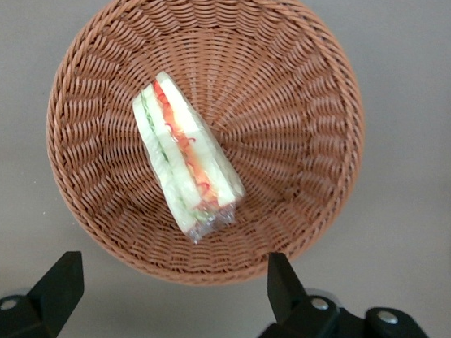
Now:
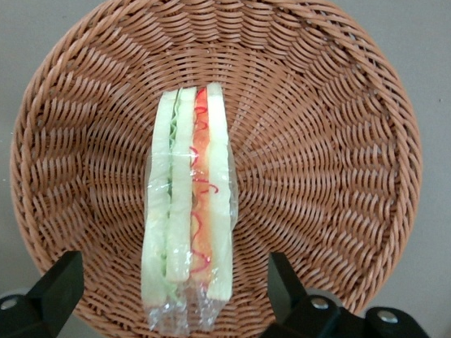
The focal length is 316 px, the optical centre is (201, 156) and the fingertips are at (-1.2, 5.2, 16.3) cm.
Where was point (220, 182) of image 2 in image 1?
[194, 133]
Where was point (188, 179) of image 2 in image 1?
[174, 144]
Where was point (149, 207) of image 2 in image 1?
[158, 175]
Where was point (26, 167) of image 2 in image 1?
[78, 201]
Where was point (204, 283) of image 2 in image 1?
[213, 198]
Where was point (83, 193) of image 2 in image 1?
[126, 201]
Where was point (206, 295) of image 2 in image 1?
[218, 205]
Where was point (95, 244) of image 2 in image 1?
[154, 229]
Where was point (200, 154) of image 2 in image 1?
[172, 124]
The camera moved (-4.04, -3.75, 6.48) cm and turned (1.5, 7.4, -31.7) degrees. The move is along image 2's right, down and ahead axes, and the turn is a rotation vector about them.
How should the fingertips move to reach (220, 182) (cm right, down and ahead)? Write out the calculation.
Match in image 1: (194, 133)
Lens distortion: small
With the camera's turn undone = (194, 133) rotated by (-1.5, -7.4, 31.7) degrees = (166, 129)
Shift in x = 166 - 220 = -54 px
Pixels from centre = 166 - 201 = -35 px
Depth = (focal length * move right - pixels from centre * move ahead) / shift = (316 * (-4.04) - (-35) * 6.48) / (-54) = (-1276.64 - (-226.8)) / (-54) = -1049.84 / (-54) = 19.4 cm
Right of the camera = (x - centre x) * depth / focal length = (220 - 201) * 19.4 / 316 = 1.2 cm
Down from the camera = (y - centre y) * depth / focal length = (182 - 156) * 19.4 / 316 = 1.6 cm
Offset = (right, down, depth) - fingertips = (1.2, 1.6, 19.4) - (-1.2, 5.2, 16.3) = (2.4, -3.6, 3.1) cm
Would the fingertips close on that exact spot? no
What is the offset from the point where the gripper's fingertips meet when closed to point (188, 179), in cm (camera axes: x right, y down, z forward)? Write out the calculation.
Match in image 1: (174, 144)
Lens distortion: small
With the camera's turn undone = (174, 144) rotated by (-1.5, -7.4, 31.7) degrees = (143, 128)
Shift in y = 128 - 179 = -51 px
Pixels from centre = 128 - 156 = -28 px
Depth = (focal length * move down - pixels from centre * move ahead) / shift = (316 * (-3.75) - (-28) * 6.48) / (-51) = (-1185 - (-181.44)) / (-51) = -1003.56 / (-51) = 19.7 cm
Right of the camera = (x - centre x) * depth / focal length = (188 - 201) * 19.7 / 316 = -0.8 cm
Down from the camera = (y - centre y) * depth / focal length = (179 - 156) * 19.7 / 316 = 1.4 cm
Offset = (right, down, depth) - fingertips = (-0.8, 1.4, 19.7) - (-1.2, 5.2, 16.3) = (0.4, -3.8, 3.4) cm
Would the fingertips close on that exact spot? no
